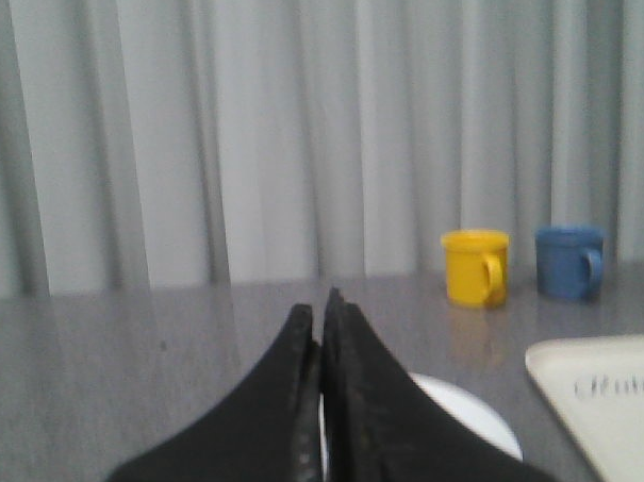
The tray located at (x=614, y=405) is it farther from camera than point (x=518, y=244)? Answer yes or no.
no
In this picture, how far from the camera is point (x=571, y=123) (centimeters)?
approx. 69.5 centimeters
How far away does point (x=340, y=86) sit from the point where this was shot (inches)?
approx. 28.2 inches
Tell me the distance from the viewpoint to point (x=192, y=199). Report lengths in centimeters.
approx. 74.5 centimeters
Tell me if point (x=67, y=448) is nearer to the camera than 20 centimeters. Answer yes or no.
no
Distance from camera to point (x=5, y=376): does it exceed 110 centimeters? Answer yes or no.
no
